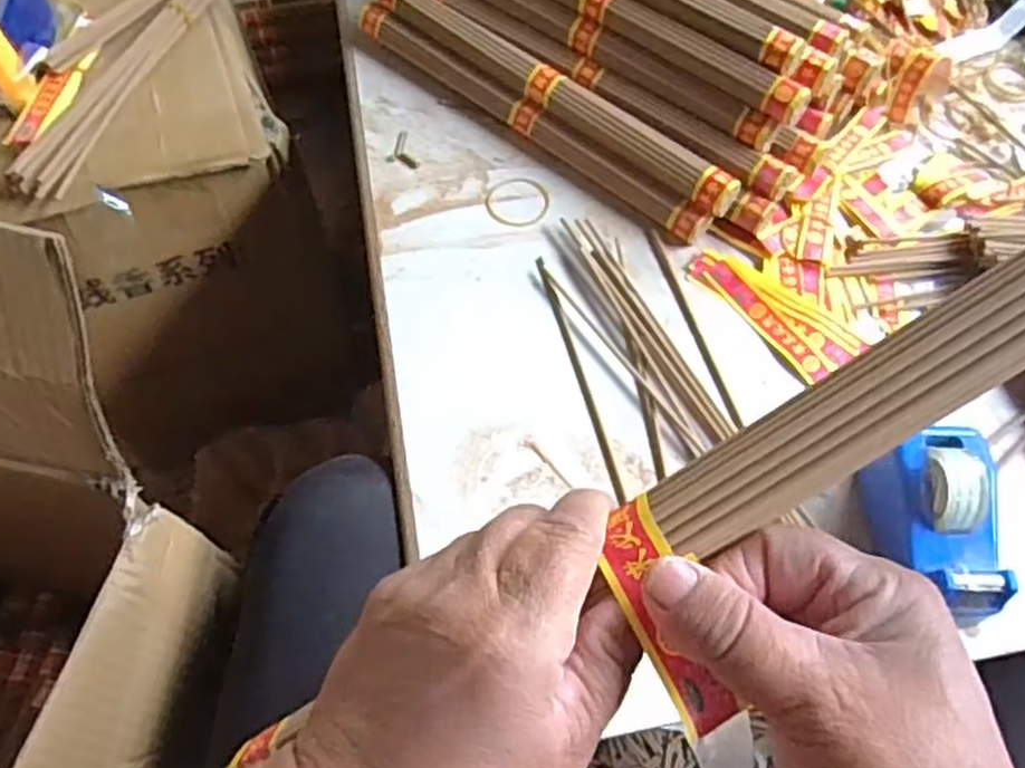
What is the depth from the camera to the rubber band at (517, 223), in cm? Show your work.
Opposite edges: (483, 202), (551, 202)
Actual span parallel to the image plane ≈ 4.8 cm
Span in pixels = 551 - 483 = 68 px
Focal length ≈ 810 px
Depth = focal length × actual span / span in pixels = 810 × 4.8 / 68 = 57.2 cm
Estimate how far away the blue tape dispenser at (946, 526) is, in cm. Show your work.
Opposite edges: (920, 432), (968, 627)
Actual span parallel to the image plane ≈ 10.8 cm
Span in pixels = √((968 - 920)² + (627 - 432)²) = 201 px
Depth = focal length × actual span / span in pixels = 810 × 10.8 / 201 = 43.5 cm
